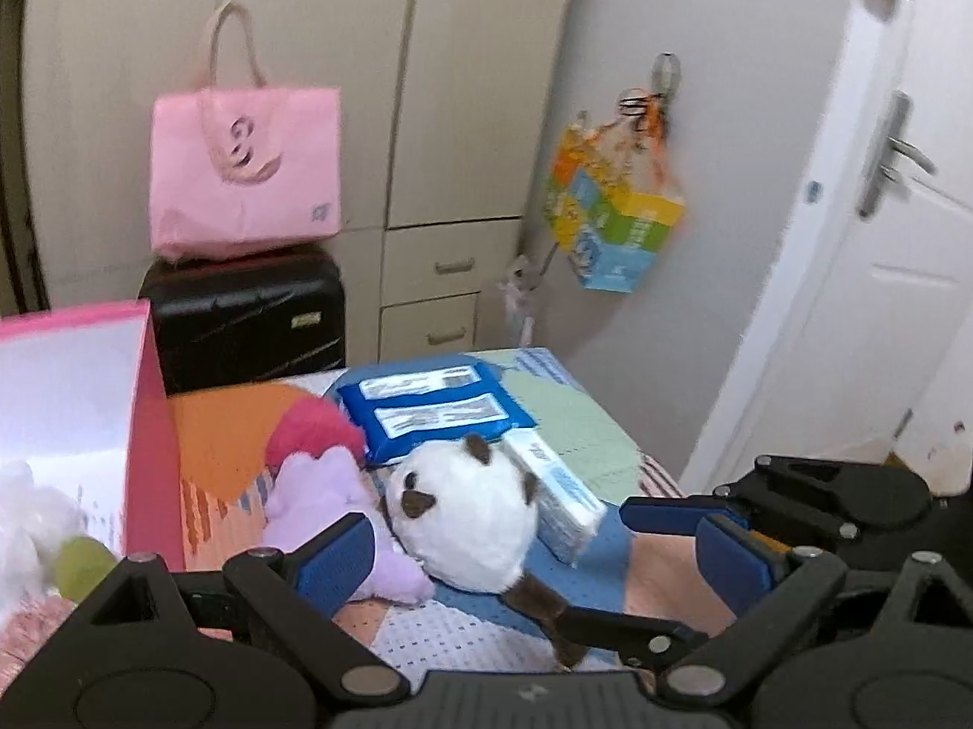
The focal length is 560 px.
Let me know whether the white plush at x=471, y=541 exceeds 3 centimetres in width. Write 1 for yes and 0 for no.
1
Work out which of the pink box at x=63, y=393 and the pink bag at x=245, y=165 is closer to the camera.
Should be the pink box.
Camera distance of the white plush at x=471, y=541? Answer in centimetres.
Close to 26.5 centimetres.
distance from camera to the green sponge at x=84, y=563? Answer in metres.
The green sponge at x=84, y=563 sits about 0.203 metres away.
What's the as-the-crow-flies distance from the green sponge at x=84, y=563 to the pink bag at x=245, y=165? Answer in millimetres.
Just about 721 millimetres.
